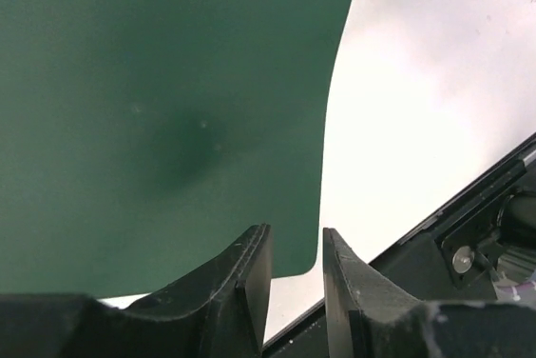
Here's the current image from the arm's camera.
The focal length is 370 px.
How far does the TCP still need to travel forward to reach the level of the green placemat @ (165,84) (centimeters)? 13.2
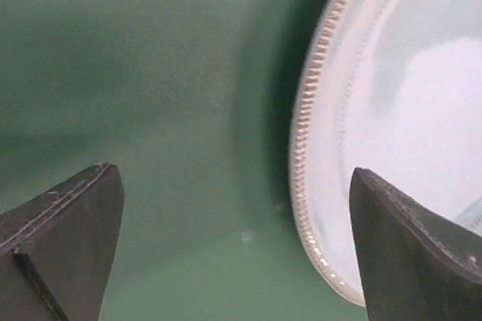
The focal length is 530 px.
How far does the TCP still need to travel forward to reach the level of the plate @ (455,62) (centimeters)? 9.6
